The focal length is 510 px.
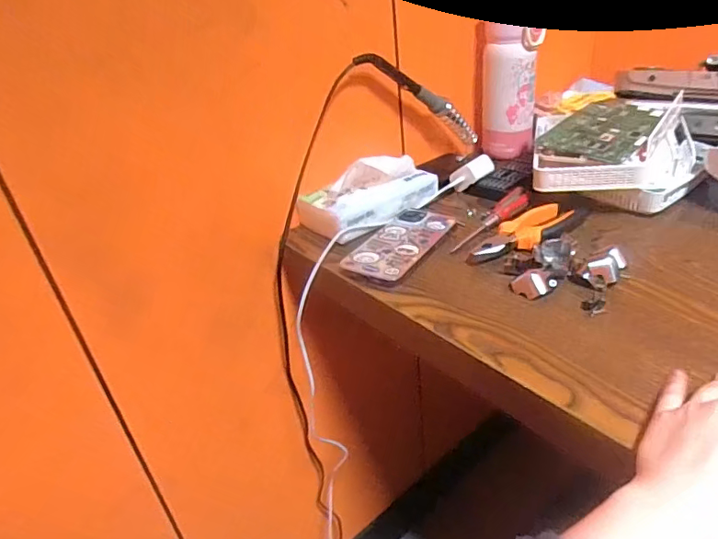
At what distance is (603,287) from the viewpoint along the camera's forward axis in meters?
0.442

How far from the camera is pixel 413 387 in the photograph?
87.9 cm

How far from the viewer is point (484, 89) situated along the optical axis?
2.248 ft

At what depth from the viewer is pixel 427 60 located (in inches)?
24.86

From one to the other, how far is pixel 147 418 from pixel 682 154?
0.674 metres

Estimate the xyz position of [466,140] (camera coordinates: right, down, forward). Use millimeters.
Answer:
(148, -177, 694)

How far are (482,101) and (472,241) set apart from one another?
0.277 m

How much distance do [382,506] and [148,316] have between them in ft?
2.068

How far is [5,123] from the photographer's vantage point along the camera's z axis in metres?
0.378

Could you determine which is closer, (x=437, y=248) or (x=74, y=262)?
(x=74, y=262)

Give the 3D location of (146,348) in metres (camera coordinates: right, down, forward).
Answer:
(-0.215, 0.080, 0.544)

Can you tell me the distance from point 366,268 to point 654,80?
0.471 meters

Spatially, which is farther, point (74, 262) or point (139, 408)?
point (139, 408)

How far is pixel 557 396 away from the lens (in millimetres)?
352

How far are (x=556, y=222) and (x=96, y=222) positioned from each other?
0.434 m

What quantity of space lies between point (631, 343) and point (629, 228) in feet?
0.620

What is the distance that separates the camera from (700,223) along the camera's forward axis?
524 millimetres

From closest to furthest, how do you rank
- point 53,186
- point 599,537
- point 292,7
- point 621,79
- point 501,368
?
point 599,537 < point 501,368 < point 53,186 < point 292,7 < point 621,79

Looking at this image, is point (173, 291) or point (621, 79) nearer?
point (173, 291)

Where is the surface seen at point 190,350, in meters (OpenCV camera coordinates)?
(-0.184, 0.090, 0.585)

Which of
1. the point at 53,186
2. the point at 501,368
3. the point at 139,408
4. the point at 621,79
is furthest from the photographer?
the point at 621,79

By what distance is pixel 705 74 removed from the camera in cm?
60.8

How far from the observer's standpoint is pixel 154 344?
0.551 meters
